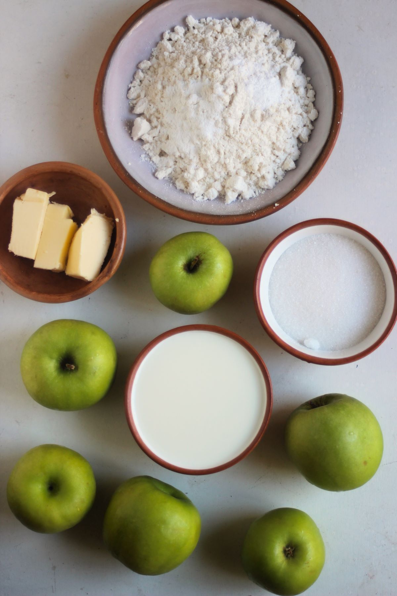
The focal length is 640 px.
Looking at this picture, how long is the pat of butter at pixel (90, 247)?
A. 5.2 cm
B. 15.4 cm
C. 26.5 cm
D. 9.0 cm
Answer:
A.
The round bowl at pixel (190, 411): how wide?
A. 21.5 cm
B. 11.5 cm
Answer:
B.
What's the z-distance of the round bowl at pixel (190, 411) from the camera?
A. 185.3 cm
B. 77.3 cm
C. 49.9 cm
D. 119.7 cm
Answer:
C.
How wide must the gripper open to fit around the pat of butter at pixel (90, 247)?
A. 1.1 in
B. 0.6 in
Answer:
A.
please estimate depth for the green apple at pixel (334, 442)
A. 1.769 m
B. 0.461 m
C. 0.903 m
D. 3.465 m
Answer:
B.
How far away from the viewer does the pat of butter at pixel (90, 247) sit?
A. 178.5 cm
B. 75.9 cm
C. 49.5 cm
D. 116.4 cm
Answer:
C.
